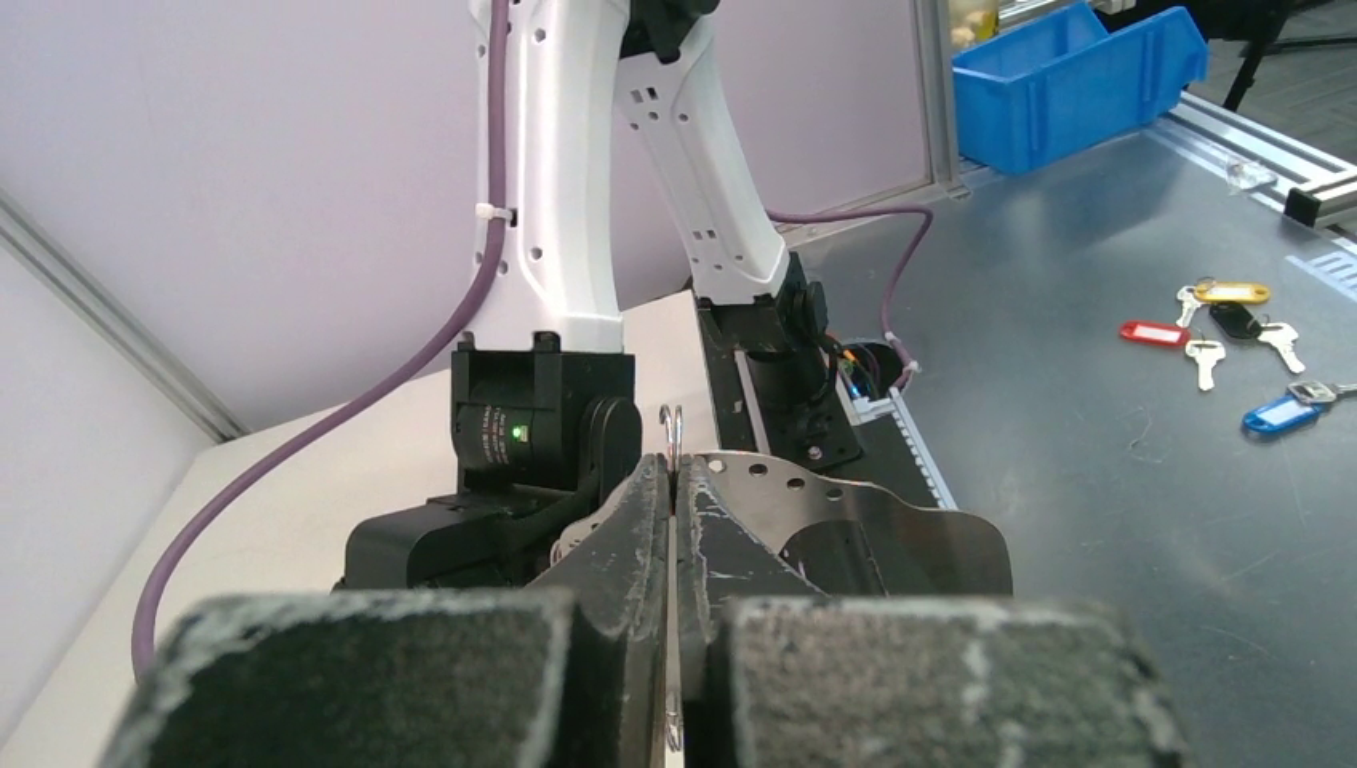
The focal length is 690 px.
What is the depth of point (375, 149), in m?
0.766
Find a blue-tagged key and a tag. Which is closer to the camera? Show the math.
Blue-tagged key: at (1284, 415), depth ≈ 45.7 cm
Tag: at (1143, 332), depth ≈ 54.9 cm
Compare the depths: 45.7 < 54.9
Closer: blue-tagged key
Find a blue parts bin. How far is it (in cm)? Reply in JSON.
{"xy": [1061, 84], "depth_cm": 71.4}
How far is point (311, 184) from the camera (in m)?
0.784
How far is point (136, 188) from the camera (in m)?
0.768
